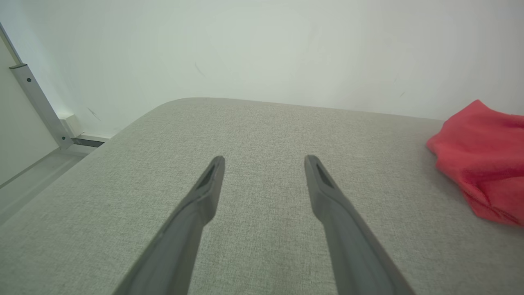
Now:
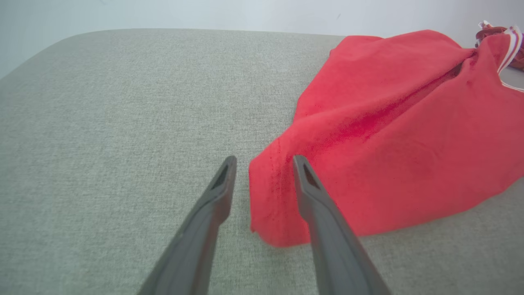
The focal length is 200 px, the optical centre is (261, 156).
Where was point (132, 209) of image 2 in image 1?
[232, 280]
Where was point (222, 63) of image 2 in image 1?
[303, 143]
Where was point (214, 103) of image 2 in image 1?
[300, 184]
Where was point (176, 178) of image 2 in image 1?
[269, 256]
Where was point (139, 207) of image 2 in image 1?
[237, 279]
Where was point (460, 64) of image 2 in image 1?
out of view
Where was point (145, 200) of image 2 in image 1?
[242, 272]
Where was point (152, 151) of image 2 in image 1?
[248, 224]
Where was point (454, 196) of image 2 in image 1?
out of view
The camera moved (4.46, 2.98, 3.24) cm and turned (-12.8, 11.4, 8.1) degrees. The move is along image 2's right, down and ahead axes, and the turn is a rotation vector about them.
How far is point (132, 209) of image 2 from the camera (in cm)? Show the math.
Same point in image 1: (232, 280)
Lens distortion: small
Corrected for the turn = (232, 280) rotated by (12.8, -11.4, -8.1) degrees = (209, 234)
Disparity in x = 209 − 132 = 77 px
Pixels from centre = 209 − 261 = -52 px
Depth = (focal length × move right − pixels from centre × move ahead) / disparity = (200 × 4.46 − (-52) × 3.24) / 77 = (892 − (-168.48)) / 77 = 1060.48 / 77 = 13.8 cm
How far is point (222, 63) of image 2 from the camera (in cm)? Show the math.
Same point in image 1: (303, 143)
Lens distortion: small
Corrected for the turn = (303, 143) rotated by (12.8, -11.4, -8.1) degrees = (258, 94)
Disparity in x = 258 − 222 = 36 px
Pixels from centre = 258 − 261 = -3 px
Depth = (focal length × move right − pixels from centre × move ahead) / disparity = (200 × 4.46 − (-3) × 3.24) / 36 = (892 − (-9.72)) / 36 = 901.72 / 36 = 25.0 cm
